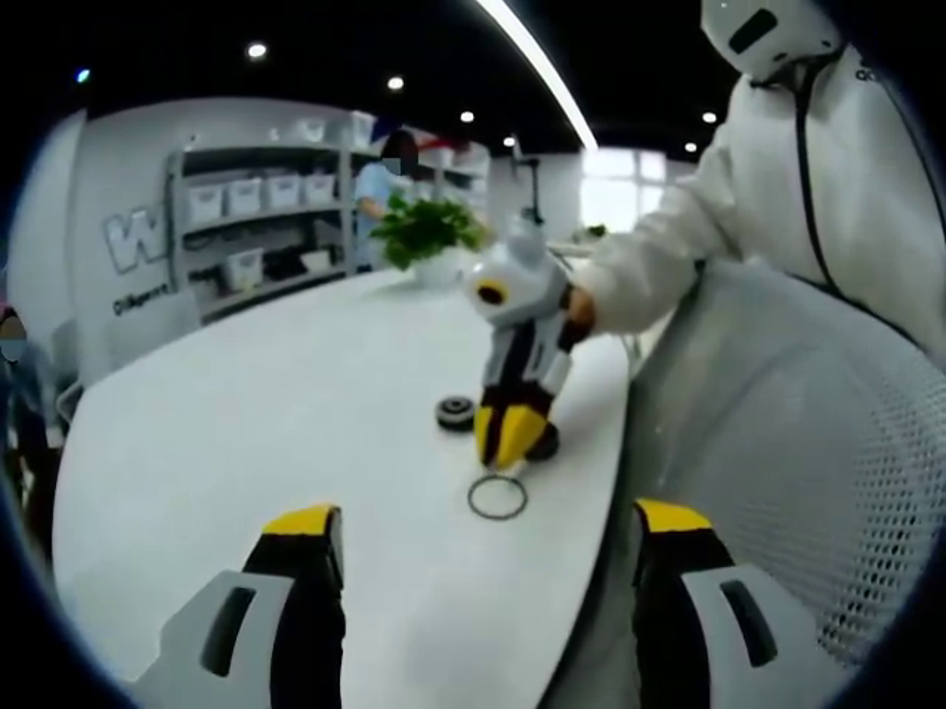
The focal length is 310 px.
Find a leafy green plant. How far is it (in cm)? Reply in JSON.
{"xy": [416, 229], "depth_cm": 86.1}
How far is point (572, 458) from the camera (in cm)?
25.4
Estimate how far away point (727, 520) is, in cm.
9.9
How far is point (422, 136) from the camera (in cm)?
329.6
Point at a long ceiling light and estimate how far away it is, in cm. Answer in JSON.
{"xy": [583, 126], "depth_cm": 322.7}
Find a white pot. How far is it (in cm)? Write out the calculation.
Pixel: (438, 272)
Edges: (418, 280), (459, 263)
Size in pixels = √((459 − 418)² + (280 − 263)²) = 44 px
True size ≈ 14.2 cm
Depth = focal length × true size ÷ size in pixels = 310 × 14.2 ÷ 44 = 100.0 cm
